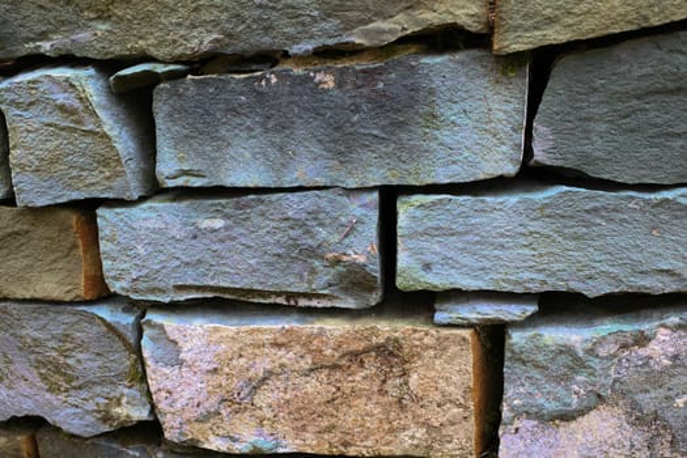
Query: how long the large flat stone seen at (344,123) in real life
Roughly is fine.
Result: Looks like 370 millimeters.
